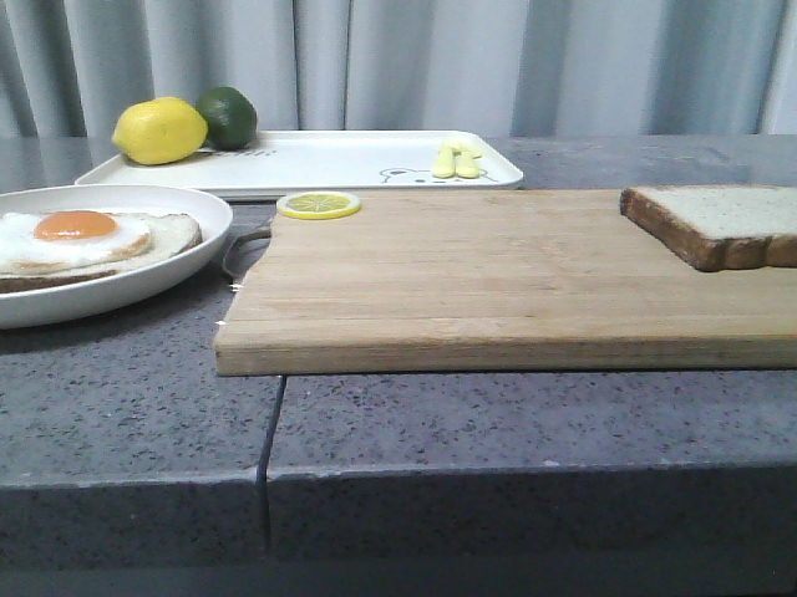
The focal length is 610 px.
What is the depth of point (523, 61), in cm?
78.9
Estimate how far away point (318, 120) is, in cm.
77.9
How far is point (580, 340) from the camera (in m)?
0.257
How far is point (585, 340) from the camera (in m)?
0.257
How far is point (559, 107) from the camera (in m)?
0.866
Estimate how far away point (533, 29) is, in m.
0.783
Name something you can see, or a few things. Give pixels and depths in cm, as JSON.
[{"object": "white round plate", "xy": [28, 306], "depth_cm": 26.6}, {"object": "grey pleated curtain", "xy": [604, 67], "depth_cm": 81.7}, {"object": "white bear print tray", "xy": [435, 167], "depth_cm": 56.7}, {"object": "yellow lemon", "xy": [157, 131], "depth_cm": 58.6}, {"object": "fried egg", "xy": [59, 238], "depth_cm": 33.2}, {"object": "green lime", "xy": [231, 115], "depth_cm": 65.0}]
